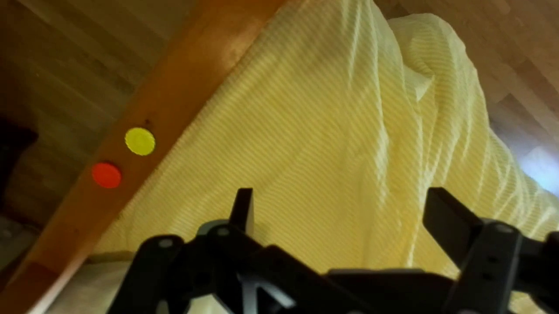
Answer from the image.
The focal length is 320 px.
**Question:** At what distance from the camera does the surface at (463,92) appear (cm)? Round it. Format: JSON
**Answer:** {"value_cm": 50}

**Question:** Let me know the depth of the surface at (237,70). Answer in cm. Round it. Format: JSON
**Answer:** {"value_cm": 44}

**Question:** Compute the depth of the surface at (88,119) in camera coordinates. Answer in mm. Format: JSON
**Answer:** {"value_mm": 1316}

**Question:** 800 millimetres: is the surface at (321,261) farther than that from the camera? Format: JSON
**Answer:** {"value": false}

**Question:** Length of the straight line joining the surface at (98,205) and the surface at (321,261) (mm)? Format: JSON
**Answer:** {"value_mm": 375}

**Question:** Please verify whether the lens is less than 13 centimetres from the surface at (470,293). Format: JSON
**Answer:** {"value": true}

